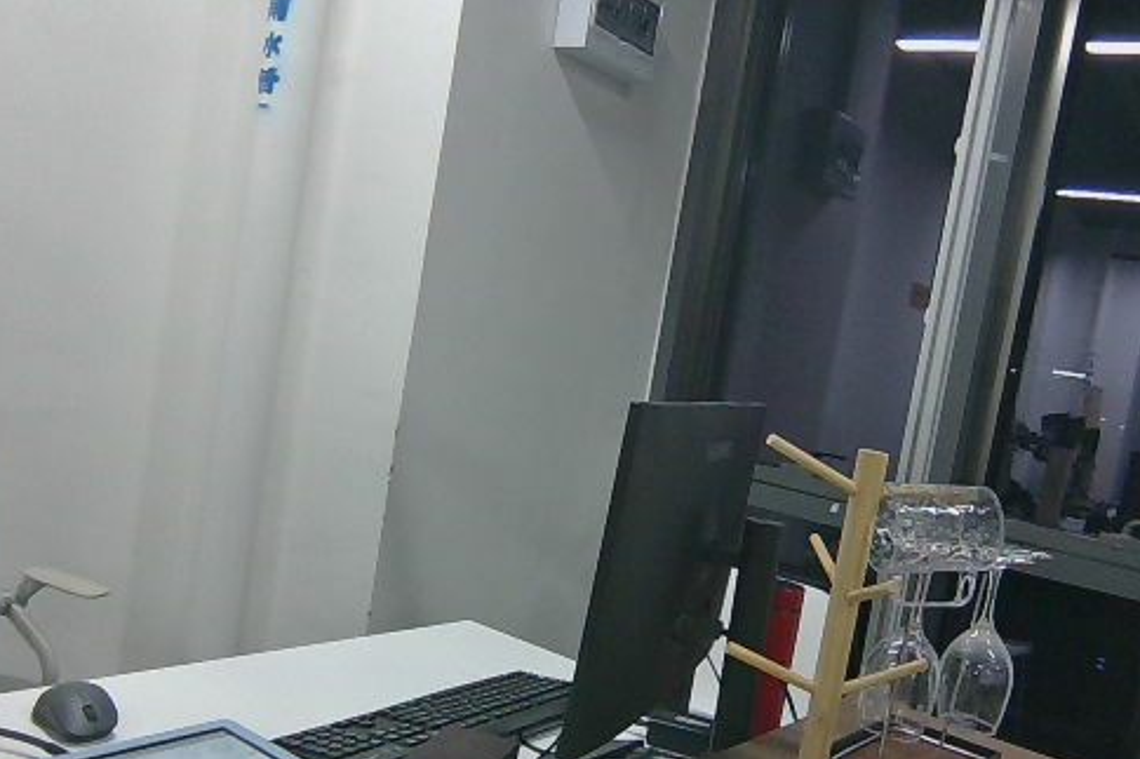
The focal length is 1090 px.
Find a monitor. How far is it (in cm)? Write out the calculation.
Pixel: (671, 541)
Edges: (633, 723), (703, 404)
Size in pixels = sqrt((703 - 633)**2 + (723 - 404)**2) = 327 px
True size ~ 32.4 cm
Distance from the camera = focal length * true size / size in pixels = 1090 * 32.4 / 327 = 108.0 cm
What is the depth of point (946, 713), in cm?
118.4
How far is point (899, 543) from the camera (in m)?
0.904
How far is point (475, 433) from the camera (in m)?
2.625
